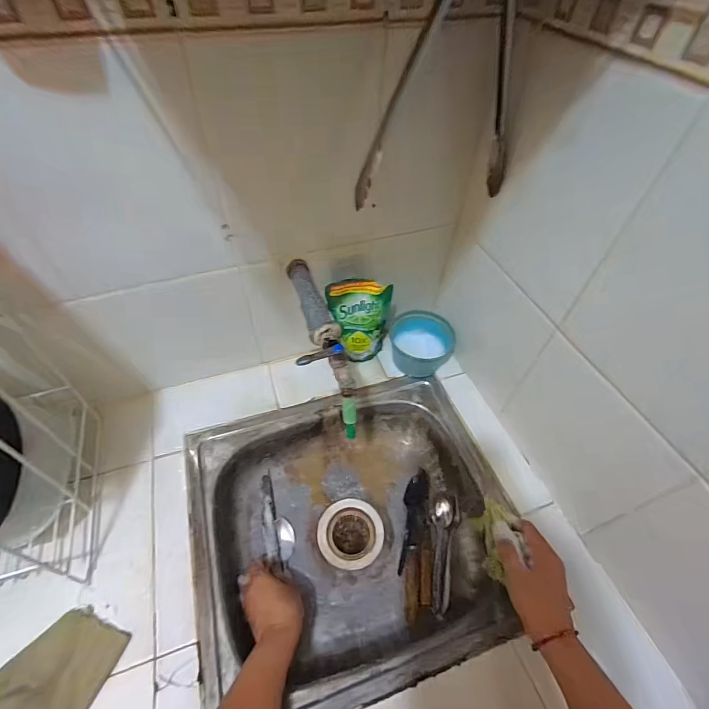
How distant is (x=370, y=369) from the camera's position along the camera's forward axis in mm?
687

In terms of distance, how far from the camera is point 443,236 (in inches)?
24.47

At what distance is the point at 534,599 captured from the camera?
421mm

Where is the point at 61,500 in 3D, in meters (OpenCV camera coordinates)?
(-0.361, 0.180, 0.465)

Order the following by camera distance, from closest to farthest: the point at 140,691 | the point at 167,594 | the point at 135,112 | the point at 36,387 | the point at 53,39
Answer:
the point at 53,39 → the point at 135,112 → the point at 140,691 → the point at 167,594 → the point at 36,387

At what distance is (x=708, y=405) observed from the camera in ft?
1.333

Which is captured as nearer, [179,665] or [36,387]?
[179,665]

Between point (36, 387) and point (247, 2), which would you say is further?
point (36, 387)

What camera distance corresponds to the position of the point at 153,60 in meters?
0.327

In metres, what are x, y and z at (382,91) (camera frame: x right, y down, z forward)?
(0.031, -0.291, 0.418)

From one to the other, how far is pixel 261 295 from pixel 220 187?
0.170 metres

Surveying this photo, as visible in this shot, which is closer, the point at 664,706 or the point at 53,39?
the point at 53,39

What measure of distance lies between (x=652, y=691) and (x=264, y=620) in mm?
449

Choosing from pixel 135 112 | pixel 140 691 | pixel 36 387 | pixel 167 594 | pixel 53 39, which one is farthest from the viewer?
pixel 36 387

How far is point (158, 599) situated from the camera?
18.27 inches

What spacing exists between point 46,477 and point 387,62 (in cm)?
60.7

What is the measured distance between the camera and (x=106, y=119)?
13.61 inches

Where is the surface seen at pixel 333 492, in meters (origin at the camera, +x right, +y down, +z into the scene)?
(-0.036, 0.240, 0.658)

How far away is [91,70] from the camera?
0.317 m

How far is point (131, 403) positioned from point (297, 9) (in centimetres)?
55.4

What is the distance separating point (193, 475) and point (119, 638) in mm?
197

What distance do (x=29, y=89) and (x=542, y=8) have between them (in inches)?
18.27

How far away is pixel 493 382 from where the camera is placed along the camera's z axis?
2.189 ft
